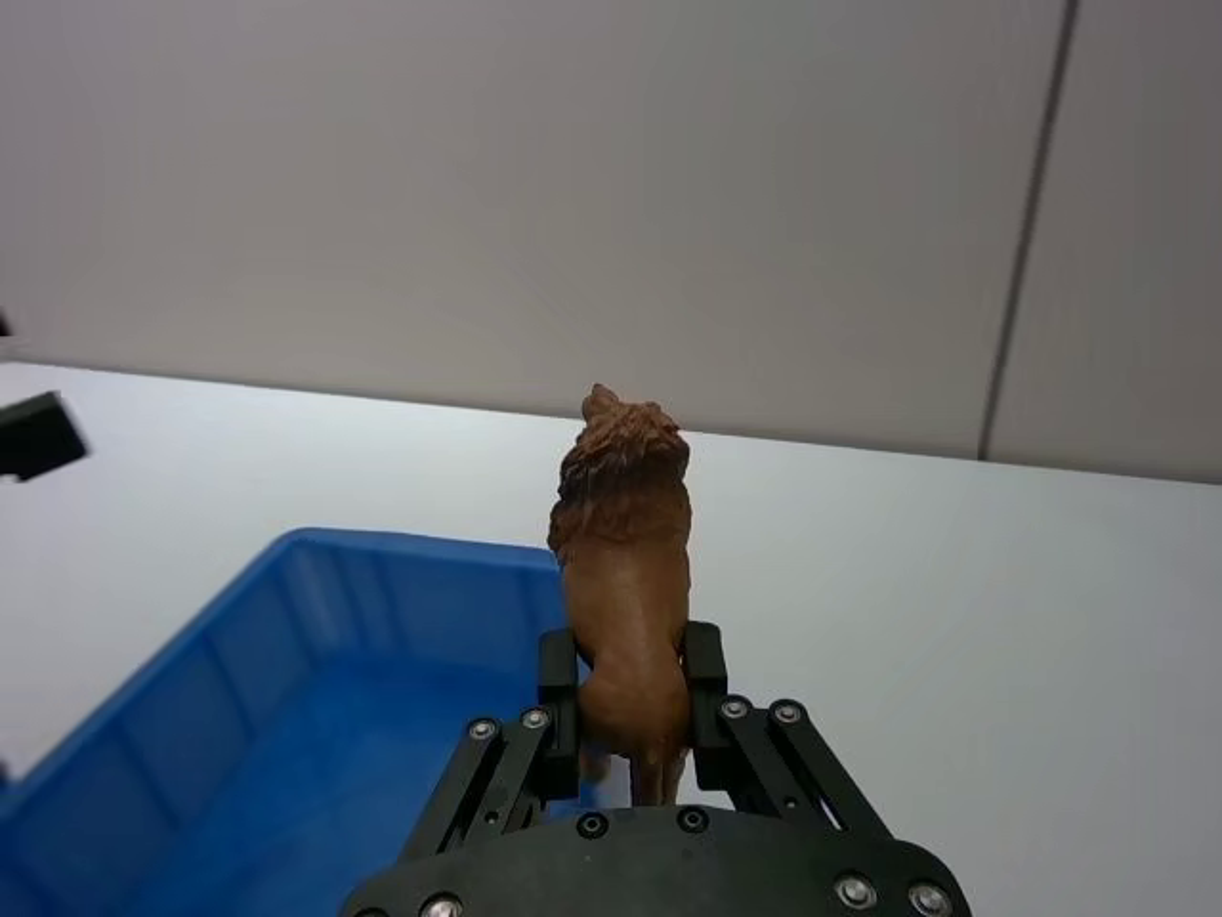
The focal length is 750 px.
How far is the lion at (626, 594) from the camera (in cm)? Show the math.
Real span ≈ 2.8 cm
Opposite edges: (564, 594), (688, 594)
Apparent span = 688 − 564 = 124 px
Depth = focal length × real span ÷ apparent span = 750 × 2.8 ÷ 124 = 16.9 cm
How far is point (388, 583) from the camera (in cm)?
35.5
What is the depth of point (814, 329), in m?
0.500
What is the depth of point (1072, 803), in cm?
29.2
